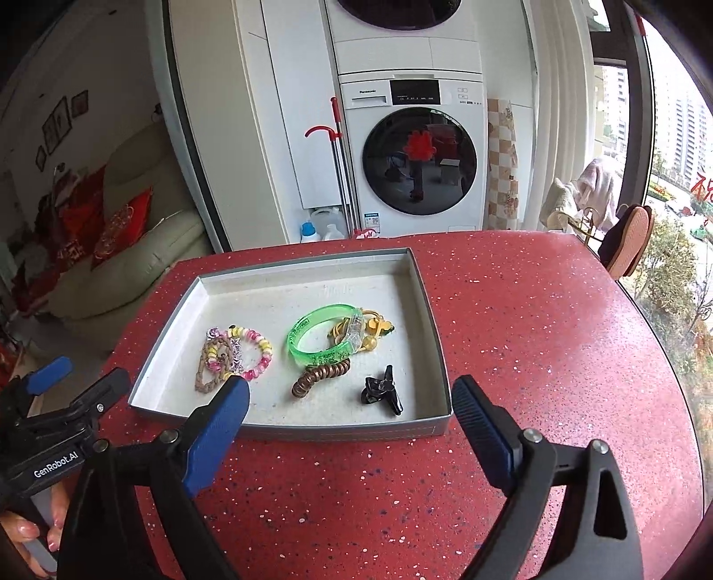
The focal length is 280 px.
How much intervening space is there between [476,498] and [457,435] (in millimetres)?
54

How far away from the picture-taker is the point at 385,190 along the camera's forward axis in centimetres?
113.2

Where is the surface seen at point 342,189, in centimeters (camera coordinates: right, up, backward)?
(-2.4, 43.2, -96.4)

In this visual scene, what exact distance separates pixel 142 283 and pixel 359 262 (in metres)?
0.846

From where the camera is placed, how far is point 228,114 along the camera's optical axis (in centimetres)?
69.3

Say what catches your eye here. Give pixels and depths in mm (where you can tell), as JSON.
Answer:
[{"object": "pink-yellow coil bracelet", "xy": [261, 346]}, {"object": "braided brown band", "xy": [206, 366]}, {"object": "grey tray", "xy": [348, 431], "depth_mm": 172}, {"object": "brown coil tie", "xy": [303, 384]}, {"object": "washing machine", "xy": [415, 156], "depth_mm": 1012}, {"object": "chair", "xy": [626, 243]}]

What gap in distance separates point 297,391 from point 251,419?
5.4 cm

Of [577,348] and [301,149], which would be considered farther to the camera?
[301,149]

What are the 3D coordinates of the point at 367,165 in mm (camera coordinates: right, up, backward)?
(79, 592, -1062)

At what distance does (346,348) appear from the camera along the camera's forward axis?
22.6 cm

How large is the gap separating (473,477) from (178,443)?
18.8 centimetres

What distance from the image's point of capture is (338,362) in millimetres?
228

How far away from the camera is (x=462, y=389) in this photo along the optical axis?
0.314 feet

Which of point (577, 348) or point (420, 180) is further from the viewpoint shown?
point (420, 180)

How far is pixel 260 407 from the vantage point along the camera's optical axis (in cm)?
22.2

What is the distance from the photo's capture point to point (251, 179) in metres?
0.866

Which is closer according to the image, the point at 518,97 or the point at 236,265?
the point at 236,265

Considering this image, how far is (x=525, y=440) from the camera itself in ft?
0.202
